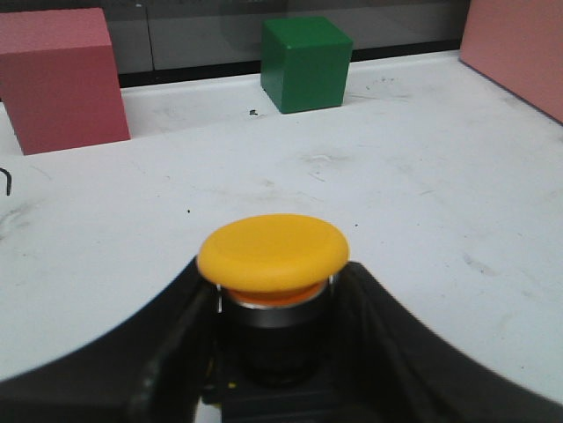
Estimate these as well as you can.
Which one's nearer, the surface at [289, 361] or the surface at [346, 52]?
Options: the surface at [346, 52] | the surface at [289, 361]
the surface at [289, 361]
The surface at [377, 67] and the surface at [92, 24]: which is further from the camera?
Options: the surface at [92, 24] | the surface at [377, 67]
the surface at [377, 67]
i need the depth for the surface at [496, 25]
Options: 24.2 cm | 34.6 cm
34.6 cm
I'm wondering how far the surface at [496, 25] is from the surface at [92, 24].
Options: 29.7 cm | 20.0 cm
29.7 cm
What's the depth of the surface at [411, 304] in this frame?
Options: 28.7 cm | 18.9 cm
18.9 cm
Work out how far the surface at [80, 312] is from the camera's viewpoint.
Options: 75.7 cm | 28.5 cm | 17.5 cm | 46.5 cm
17.5 cm
If I drew a straight line from the surface at [346, 52] to the surface at [377, 67], how long would it be?
Options: 19.9 cm | 9.6 cm
9.6 cm
The surface at [411, 304] from the surface at [289, 361], distance?
Options: 6.4 cm | 25.8 cm | 16.3 cm | 10.2 cm
10.2 cm
